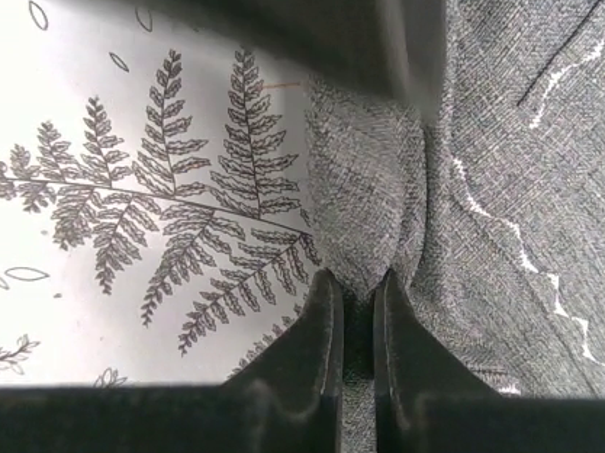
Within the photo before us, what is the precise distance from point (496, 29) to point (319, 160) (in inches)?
2.18

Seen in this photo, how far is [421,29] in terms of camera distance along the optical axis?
105 mm

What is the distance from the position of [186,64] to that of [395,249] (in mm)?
67

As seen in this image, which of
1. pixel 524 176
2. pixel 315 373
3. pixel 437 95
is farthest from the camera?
pixel 524 176

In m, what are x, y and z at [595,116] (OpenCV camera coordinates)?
(0.080, -0.030, 0.147)

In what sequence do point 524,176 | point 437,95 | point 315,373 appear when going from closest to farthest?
point 315,373 → point 437,95 → point 524,176

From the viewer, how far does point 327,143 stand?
5.26 inches

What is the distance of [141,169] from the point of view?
14.1cm

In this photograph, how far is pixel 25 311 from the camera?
0.149m

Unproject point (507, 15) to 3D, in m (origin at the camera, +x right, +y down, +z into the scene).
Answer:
(0.051, -0.053, 0.136)

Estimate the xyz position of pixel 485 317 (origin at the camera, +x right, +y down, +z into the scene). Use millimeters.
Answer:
(52, 26, 158)

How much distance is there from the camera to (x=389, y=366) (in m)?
0.086

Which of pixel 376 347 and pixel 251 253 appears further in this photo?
pixel 251 253

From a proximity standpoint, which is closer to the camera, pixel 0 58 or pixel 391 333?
pixel 391 333

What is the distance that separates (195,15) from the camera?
8.7 centimetres

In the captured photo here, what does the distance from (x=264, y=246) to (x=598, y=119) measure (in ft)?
0.318

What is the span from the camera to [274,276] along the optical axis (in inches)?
6.03

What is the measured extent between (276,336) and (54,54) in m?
0.087

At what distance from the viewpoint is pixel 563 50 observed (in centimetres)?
14.1

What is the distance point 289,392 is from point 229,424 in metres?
0.044

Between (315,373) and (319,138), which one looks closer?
(315,373)

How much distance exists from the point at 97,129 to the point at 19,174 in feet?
0.068

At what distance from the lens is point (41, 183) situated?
140 mm
